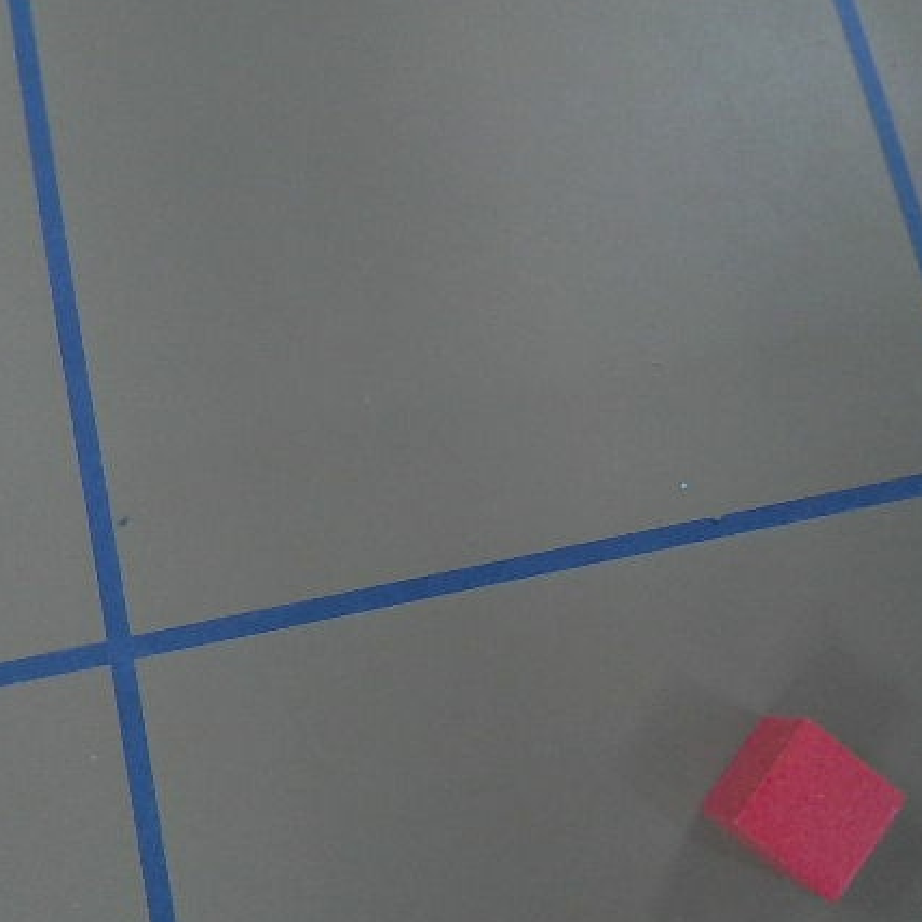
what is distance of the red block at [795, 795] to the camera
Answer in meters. The depth is 0.368 m.
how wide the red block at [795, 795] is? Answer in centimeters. I'd put it at 6.1 cm.
